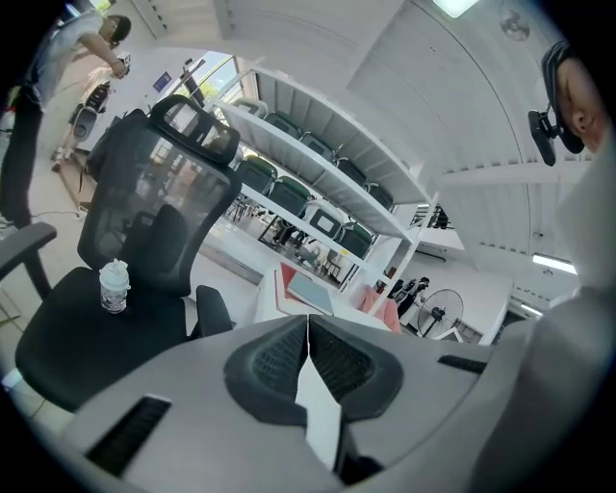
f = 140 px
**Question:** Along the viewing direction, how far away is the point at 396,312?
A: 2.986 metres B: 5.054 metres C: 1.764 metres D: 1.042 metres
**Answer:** C

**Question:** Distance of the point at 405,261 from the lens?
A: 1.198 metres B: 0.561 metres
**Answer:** A

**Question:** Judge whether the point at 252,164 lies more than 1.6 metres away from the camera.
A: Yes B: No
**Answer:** B

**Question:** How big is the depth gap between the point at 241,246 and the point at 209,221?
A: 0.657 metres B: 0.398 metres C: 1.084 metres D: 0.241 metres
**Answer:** A

